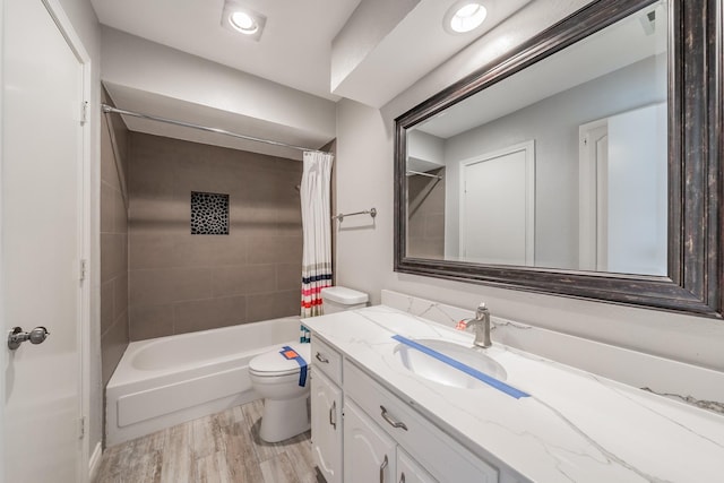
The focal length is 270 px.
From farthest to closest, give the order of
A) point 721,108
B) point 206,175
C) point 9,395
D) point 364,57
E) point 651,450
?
1. point 206,175
2. point 364,57
3. point 9,395
4. point 721,108
5. point 651,450

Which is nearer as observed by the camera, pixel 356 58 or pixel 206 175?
pixel 356 58

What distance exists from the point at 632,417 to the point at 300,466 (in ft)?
5.01

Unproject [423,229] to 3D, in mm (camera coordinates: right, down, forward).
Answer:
(345, -70, 1504)

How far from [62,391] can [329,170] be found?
6.47 feet

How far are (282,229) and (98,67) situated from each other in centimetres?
174

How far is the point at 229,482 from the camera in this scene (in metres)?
1.38

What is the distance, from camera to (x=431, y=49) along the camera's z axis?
4.04 feet

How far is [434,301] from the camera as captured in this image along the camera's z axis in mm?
1420

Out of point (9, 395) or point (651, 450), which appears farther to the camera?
point (9, 395)

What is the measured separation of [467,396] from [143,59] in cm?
239

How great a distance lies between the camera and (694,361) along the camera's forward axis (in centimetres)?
69

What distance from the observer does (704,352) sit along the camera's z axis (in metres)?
0.68

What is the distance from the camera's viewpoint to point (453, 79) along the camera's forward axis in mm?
1305

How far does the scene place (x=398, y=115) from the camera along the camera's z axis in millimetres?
1621

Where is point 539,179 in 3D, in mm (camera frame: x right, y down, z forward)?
(674, -237, 1023)

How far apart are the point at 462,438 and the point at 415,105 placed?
150 centimetres

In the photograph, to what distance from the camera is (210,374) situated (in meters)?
1.90

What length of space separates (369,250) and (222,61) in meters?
1.63

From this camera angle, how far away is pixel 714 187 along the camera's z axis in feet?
2.14

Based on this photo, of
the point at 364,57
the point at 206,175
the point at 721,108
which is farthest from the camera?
the point at 206,175

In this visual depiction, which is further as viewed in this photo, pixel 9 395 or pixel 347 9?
pixel 347 9

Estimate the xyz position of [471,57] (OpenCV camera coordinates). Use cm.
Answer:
(50, -84, 122)
